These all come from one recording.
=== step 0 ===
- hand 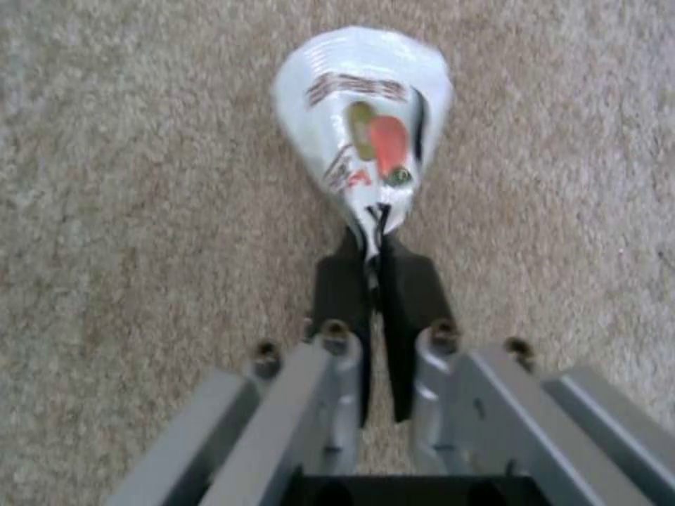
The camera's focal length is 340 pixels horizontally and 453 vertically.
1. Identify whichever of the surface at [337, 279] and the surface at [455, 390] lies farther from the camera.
The surface at [337, 279].
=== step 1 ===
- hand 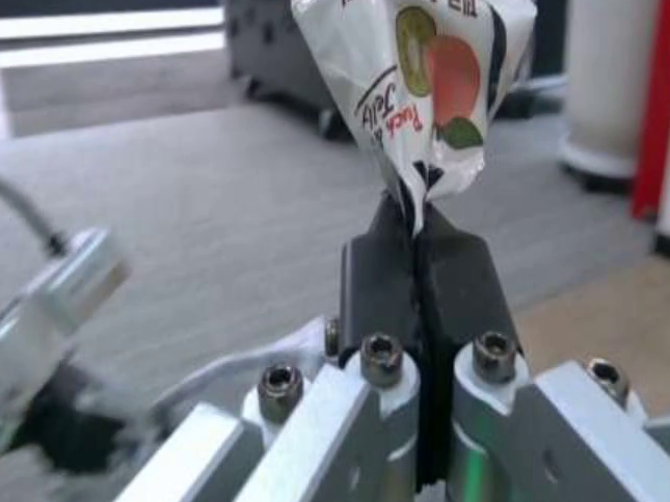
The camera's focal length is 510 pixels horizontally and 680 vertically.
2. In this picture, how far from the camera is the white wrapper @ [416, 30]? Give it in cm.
12.4 cm.
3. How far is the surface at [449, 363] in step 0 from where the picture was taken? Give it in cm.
8.7 cm.
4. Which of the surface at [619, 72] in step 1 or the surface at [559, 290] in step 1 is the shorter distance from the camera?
The surface at [559, 290] in step 1.
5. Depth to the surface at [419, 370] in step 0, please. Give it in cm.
9.2 cm.
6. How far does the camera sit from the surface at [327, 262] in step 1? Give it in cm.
121.6 cm.
